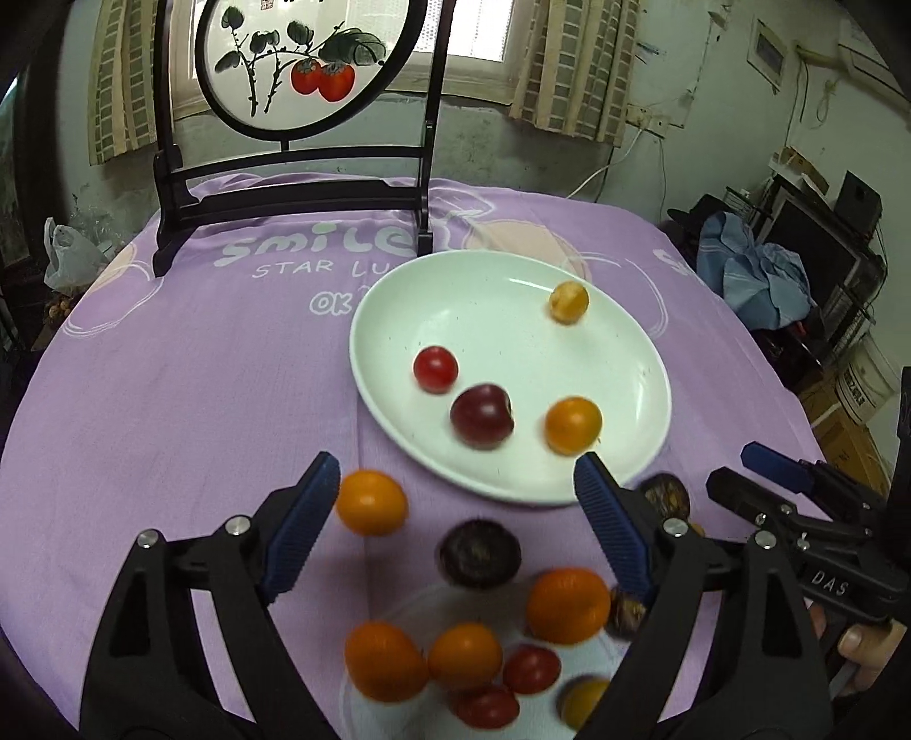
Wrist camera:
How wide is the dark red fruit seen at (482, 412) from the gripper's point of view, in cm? 3.7 centimeters.
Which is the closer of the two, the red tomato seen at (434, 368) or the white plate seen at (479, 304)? The red tomato.
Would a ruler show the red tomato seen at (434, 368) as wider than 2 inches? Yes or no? No.
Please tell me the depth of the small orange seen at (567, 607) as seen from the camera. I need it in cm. 13.1 centimeters.
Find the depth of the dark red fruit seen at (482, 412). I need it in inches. 8.0 inches.
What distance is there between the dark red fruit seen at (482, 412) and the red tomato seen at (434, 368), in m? 0.047 meters.
